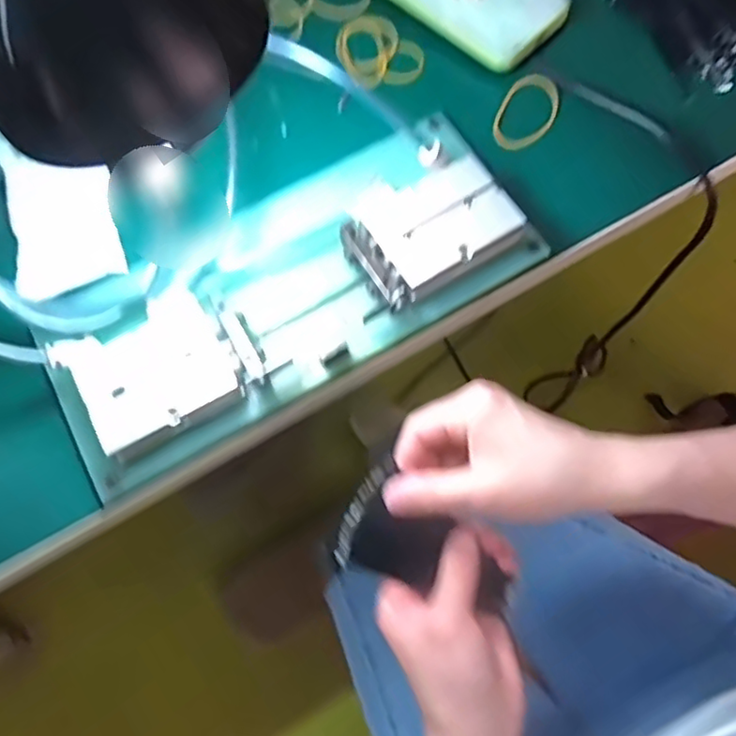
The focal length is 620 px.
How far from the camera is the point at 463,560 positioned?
1.071ft

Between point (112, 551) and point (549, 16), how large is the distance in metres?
0.86

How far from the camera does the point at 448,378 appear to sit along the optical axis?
44.05 inches

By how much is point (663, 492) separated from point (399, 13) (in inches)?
13.94

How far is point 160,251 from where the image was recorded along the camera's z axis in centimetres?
35.8

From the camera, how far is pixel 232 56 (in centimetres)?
22.7

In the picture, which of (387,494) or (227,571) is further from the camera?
(227,571)

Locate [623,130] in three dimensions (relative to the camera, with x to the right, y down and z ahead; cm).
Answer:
(15.7, -14.6, 38.7)

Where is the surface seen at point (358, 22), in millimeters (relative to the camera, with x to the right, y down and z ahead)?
(-6, -238, 435)

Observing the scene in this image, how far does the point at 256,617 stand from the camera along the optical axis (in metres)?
1.02

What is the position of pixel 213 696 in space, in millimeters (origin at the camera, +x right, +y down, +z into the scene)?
(-238, 506, 949)

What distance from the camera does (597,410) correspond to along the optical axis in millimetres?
1033

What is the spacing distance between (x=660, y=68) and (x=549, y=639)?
44.1 centimetres

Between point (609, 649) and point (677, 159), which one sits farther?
point (609, 649)

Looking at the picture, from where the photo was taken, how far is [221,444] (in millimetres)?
340

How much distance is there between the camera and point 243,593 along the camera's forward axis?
1020 mm

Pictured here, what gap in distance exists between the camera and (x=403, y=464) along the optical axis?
0.33m

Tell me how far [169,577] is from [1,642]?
0.29 metres

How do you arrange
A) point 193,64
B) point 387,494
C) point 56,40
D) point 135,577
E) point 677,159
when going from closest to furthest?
1. point 56,40
2. point 193,64
3. point 387,494
4. point 677,159
5. point 135,577

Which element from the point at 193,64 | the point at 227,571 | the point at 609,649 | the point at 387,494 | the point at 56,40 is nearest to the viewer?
the point at 56,40

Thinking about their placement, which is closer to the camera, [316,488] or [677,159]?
[677,159]

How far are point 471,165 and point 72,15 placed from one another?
0.22 metres

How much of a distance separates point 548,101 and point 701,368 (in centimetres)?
112.2
